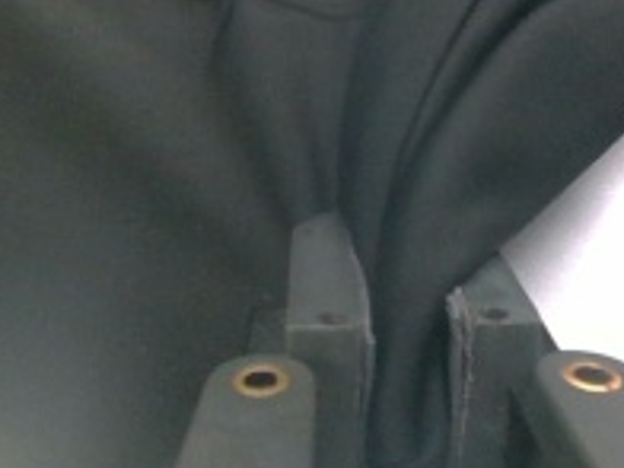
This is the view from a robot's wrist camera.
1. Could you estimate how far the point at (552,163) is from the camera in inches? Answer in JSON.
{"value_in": 3.9}
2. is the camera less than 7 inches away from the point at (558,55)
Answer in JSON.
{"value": true}
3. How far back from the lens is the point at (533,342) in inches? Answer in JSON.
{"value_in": 3.0}
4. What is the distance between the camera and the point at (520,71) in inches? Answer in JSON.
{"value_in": 3.9}
